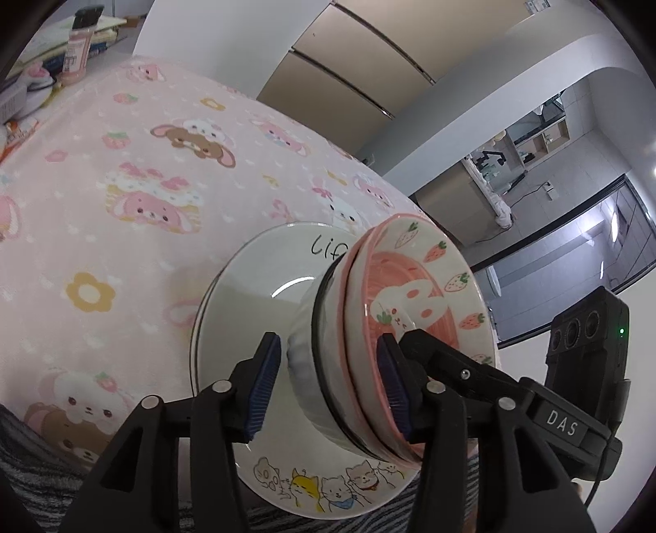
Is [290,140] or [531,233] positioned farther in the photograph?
[531,233]

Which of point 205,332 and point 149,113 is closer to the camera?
point 205,332

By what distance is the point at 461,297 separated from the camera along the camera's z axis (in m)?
0.14

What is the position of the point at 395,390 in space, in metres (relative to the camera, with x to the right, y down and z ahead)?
(0.024, 0.042, 0.080)

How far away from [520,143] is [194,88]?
6.800 feet

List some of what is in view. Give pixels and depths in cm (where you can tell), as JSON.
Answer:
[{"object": "white ribbed bowl", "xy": [304, 351], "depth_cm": 9.7}, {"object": "large white plate", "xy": [245, 304], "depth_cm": 13.9}, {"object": "pink cartoon-print tablecloth", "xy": [102, 195]}, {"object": "pink bottle", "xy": [76, 48]}]

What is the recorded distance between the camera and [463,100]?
0.88 meters

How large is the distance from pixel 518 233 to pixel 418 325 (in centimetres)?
207.6

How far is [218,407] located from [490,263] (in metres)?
2.24

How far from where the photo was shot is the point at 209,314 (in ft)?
0.38

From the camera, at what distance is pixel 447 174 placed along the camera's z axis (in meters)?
1.28

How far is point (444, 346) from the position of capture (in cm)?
11.4

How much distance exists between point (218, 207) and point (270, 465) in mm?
189

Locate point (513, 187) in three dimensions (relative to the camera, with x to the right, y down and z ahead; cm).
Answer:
(161.9, -74.5, 163.9)

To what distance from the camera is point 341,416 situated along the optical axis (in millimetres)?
84

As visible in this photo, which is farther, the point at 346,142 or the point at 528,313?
the point at 528,313

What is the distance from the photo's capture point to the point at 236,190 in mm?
210

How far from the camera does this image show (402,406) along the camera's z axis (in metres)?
0.07
